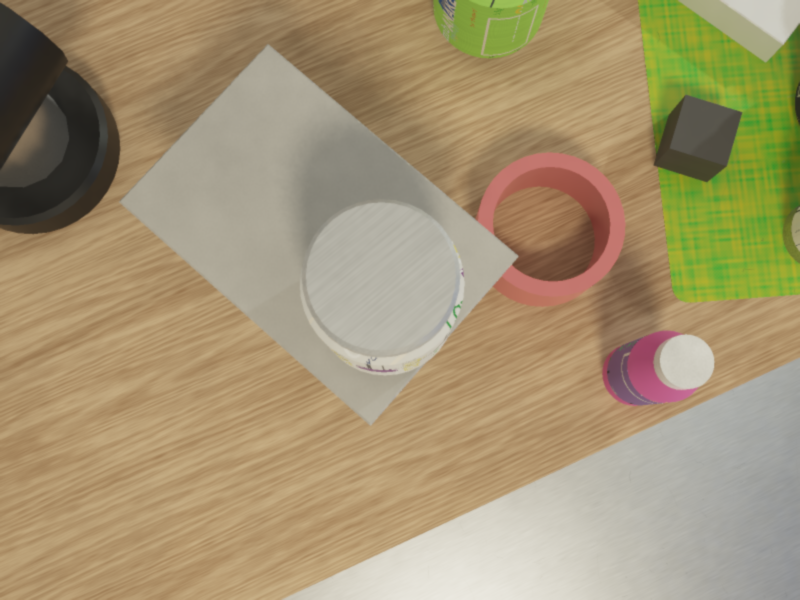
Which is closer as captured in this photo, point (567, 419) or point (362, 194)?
point (362, 194)

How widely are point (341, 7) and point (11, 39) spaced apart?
247 mm

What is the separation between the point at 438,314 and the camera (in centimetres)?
37.1

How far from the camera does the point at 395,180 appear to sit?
1.570 feet

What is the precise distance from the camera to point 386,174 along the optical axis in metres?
0.48

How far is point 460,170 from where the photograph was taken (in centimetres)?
63.4

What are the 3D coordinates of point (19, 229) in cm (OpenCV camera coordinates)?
(-26.0, -4.8, 61.1)

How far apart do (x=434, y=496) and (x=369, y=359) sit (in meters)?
0.24

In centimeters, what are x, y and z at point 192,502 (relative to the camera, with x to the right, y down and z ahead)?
(-14.0, 13.6, 60.2)

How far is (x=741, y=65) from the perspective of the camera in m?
0.64

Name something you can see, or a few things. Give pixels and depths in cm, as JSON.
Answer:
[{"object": "bottle", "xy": [657, 368], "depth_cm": 50.3}]

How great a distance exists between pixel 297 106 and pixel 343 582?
989 millimetres

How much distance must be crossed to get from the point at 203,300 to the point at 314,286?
0.880 ft

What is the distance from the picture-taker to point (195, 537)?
1.963 feet

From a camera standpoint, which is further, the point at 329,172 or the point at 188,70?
the point at 188,70

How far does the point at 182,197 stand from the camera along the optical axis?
478 mm

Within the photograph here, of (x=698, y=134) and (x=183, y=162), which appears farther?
(x=698, y=134)

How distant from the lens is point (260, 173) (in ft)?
1.57
